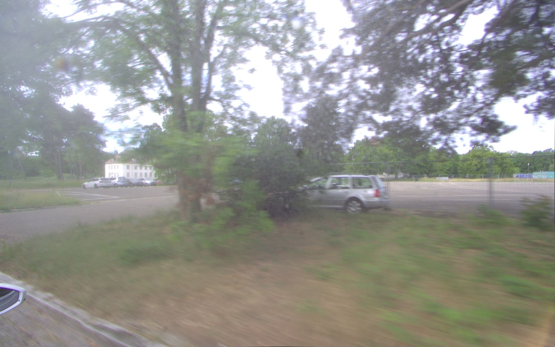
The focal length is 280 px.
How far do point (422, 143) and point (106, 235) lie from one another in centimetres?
1058

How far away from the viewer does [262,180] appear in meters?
7.37

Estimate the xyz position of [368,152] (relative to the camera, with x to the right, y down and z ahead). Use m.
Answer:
(24.40, -6.80, 76.82)

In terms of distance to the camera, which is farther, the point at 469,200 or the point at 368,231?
the point at 469,200

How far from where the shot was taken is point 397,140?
13542 mm

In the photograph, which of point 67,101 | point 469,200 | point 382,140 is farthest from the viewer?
point 469,200

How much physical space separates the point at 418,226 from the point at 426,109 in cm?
613

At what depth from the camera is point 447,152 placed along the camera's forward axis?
10901 millimetres

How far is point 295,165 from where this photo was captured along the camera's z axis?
25.6 ft

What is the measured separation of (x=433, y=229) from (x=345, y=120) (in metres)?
3.18

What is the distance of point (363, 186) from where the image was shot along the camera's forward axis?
33.5 ft

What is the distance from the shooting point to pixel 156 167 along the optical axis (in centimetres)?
430

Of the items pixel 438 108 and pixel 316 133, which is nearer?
pixel 316 133

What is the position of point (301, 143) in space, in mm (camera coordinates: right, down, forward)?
(643, -935, 7809)

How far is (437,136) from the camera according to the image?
35.5 ft

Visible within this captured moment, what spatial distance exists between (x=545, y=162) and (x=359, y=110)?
663 centimetres

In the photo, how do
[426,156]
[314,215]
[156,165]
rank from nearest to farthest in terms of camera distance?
[156,165]
[314,215]
[426,156]

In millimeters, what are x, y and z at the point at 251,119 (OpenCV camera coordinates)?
(-852, -1868, 9350)

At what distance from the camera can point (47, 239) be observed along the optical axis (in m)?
5.95

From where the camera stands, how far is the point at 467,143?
424 inches

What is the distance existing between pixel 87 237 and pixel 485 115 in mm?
12353

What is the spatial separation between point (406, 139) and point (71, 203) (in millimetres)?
17276

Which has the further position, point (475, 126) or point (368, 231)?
point (475, 126)
